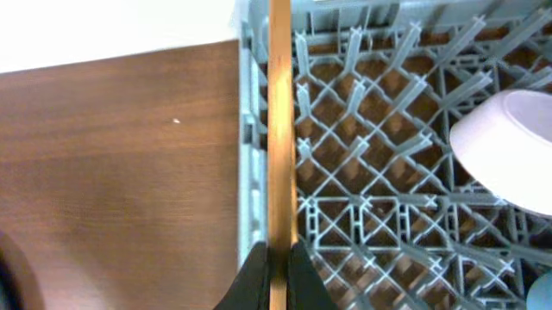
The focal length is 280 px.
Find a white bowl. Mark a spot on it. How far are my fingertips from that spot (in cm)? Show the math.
Where the fingertips would meet: pixel (273, 256), depth ≈ 9.5 cm
White bowl: pixel (509, 146), depth ≈ 22.1 cm
Ahead = object depth - fingertip depth = 22.1 - 9.5 = 12.6 cm
Right of the fingertips ≈ 18.9 cm
Down from the fingertips ≈ -4.1 cm
Straight-line distance = √(ahead² + right² + down²) = √(12.6² + 18.9² + (-4.1)²) = 23.1 cm
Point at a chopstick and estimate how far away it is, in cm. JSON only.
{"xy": [279, 130], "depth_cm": 8.7}
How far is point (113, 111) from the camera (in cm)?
41.6
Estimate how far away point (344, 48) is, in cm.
35.1
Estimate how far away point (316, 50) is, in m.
0.36
